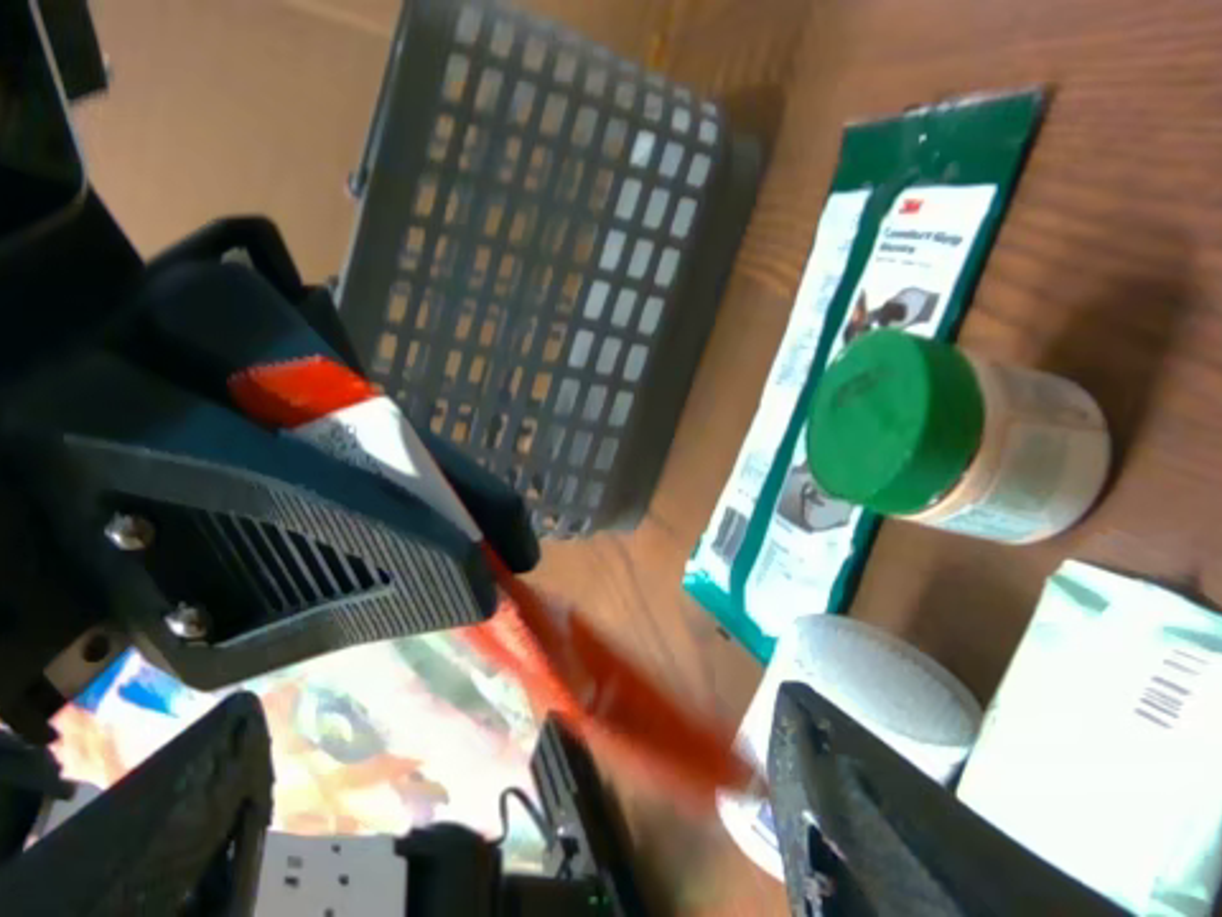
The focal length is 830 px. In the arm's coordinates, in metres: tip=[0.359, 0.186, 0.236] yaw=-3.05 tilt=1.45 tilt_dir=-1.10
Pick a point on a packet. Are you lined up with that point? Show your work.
Packet: at (1149, 711)
Spot straight below the gripper: right of the image
Gap right in the image ≈ -0.067 m
Gap up in the image ≈ 0.071 m
Image right, in the arm's axes = (cos(yaw), sin(yaw)) = (cos(-3.05), sin(-3.05)) = (-0.996, -0.091)
Image up, in the arm's axes = (-sin(yaw), cos(yaw)) = (0.091, -0.996)
Move = gap right × image right + gap up × image up = -0.067 × (-0.996, -0.091) + 0.071 × (0.091, -0.996) = (0.073, -0.065) m
Target = tip + move = (0.359, 0.186) + (0.073, -0.065) = (0.432, 0.121) m
Distance to move = √(0.073² + (-0.065)²) = 0.098 m
Lined up (within 0.02 m)? 0.098 ≥ 0.02, so no
